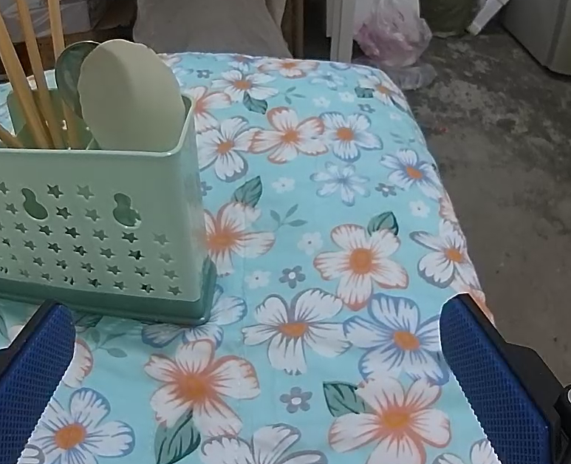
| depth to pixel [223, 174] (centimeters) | 36.3 |
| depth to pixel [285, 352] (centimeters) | 26.6 |
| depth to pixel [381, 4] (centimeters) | 139.7 |
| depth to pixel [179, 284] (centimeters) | 26.1 |
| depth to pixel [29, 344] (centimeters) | 8.1 |
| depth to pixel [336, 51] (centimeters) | 96.7 |
